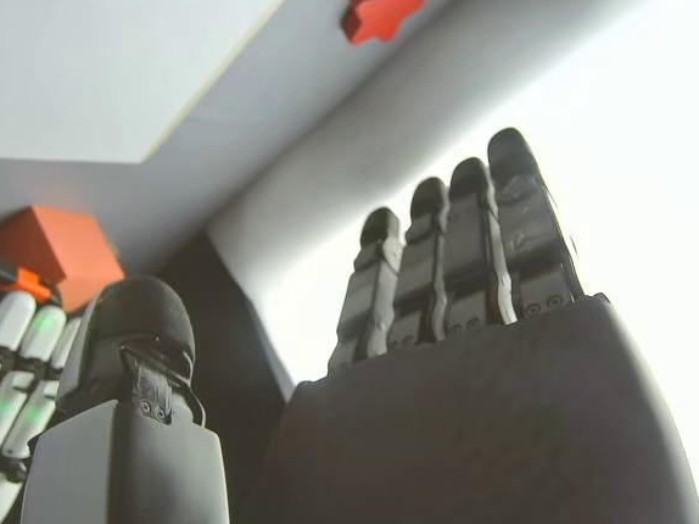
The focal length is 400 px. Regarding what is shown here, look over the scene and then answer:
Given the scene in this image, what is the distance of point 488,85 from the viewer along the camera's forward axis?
0.362 meters

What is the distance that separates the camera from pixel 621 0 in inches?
12.12

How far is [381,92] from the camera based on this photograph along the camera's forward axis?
404mm

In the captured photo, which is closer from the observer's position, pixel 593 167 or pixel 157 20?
pixel 157 20

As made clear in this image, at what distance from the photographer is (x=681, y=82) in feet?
0.993

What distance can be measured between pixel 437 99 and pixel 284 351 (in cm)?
36.1

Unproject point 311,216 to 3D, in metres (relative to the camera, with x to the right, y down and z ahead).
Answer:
(-0.044, -0.053, 0.475)

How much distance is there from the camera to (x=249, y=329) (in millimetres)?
560

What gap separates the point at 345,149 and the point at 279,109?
3.45 inches

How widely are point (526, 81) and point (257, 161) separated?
27.8 cm

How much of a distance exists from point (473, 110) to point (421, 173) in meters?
0.075

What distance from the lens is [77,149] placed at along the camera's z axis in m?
0.277

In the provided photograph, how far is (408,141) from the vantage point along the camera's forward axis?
40.6cm

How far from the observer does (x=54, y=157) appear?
0.272m

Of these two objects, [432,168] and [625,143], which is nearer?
[625,143]

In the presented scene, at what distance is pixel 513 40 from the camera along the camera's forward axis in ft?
1.133

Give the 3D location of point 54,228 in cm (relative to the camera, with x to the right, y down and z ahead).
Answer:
(-21.7, -2.4, 31.4)

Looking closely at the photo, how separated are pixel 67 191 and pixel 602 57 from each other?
43.5 centimetres

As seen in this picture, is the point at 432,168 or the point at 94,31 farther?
the point at 432,168

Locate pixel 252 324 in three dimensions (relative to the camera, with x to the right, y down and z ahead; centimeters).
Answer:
(-13.1, 8.6, 55.6)

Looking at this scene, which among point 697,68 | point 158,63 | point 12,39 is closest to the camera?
point 12,39

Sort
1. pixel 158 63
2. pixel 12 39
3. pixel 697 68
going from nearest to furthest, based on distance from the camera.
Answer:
pixel 12 39, pixel 158 63, pixel 697 68

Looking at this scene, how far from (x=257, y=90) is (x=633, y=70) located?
0.305 m
